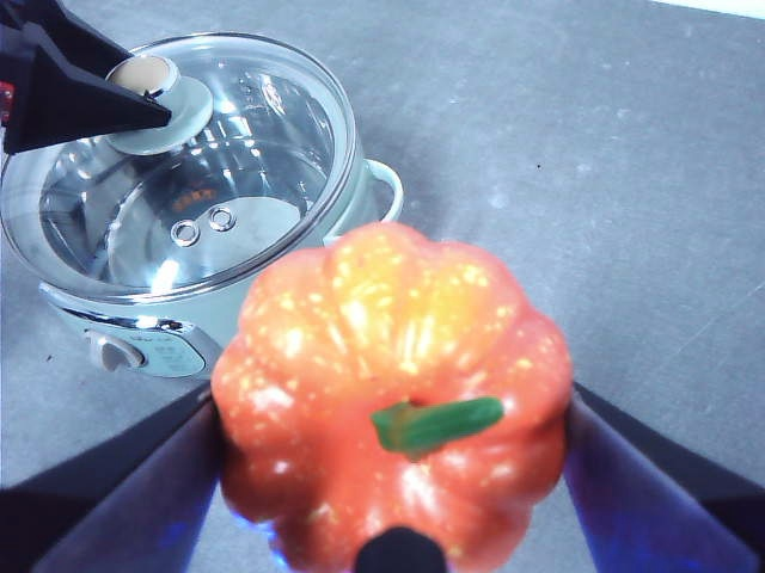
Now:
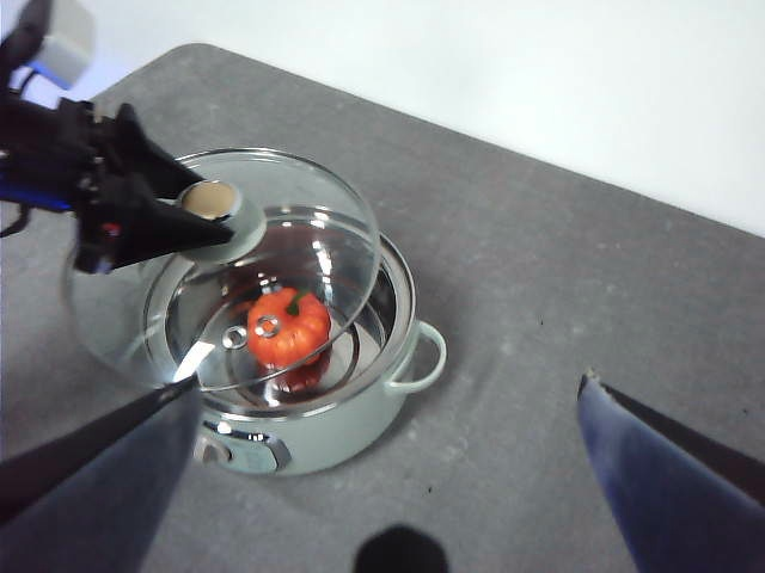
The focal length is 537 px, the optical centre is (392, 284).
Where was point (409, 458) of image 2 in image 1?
hidden
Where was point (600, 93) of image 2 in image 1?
out of view
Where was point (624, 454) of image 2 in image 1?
on the gripper
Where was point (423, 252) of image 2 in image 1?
[386, 105]
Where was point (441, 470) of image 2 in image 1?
hidden
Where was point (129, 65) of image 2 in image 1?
out of view
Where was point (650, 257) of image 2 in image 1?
[669, 70]
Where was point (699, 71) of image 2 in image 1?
out of view
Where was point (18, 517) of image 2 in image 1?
on the gripper
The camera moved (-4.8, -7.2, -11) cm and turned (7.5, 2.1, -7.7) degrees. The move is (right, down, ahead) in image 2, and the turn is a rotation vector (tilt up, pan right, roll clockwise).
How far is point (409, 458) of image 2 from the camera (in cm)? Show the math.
In image 1: hidden, so can't triangulate
Estimated depth ≈ 52.7 cm
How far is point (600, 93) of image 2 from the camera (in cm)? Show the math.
In image 1: out of view, so can't triangulate
Estimated depth ≈ 71.1 cm
